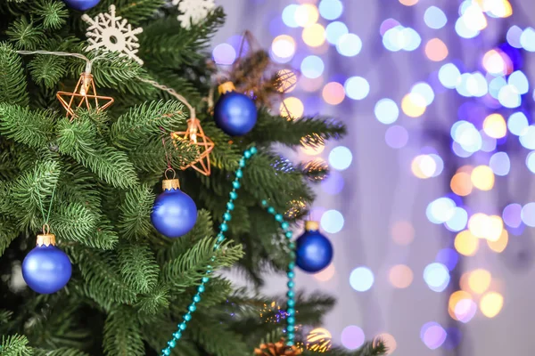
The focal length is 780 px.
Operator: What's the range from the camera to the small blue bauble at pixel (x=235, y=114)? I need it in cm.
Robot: 109.0
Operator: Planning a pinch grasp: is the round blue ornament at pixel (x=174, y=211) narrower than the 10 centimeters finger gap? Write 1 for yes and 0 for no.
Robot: 1
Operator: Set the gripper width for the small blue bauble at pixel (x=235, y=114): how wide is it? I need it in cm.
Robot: 6.0
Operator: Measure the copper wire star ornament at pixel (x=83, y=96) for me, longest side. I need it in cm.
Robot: 6.4
